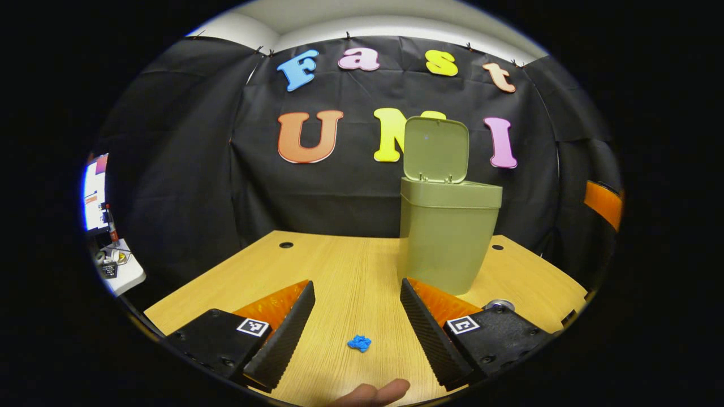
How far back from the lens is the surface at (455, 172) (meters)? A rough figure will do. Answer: Looks like 0.42 meters.
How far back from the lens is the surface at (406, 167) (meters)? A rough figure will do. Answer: Looks like 0.44 meters.
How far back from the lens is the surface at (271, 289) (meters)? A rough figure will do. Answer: Looks like 0.32 meters.
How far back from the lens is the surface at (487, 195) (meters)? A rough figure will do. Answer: Looks like 0.25 meters.
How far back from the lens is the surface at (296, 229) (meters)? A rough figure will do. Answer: Looks like 0.78 meters.
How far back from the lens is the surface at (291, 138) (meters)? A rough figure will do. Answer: Looks like 0.71 meters.
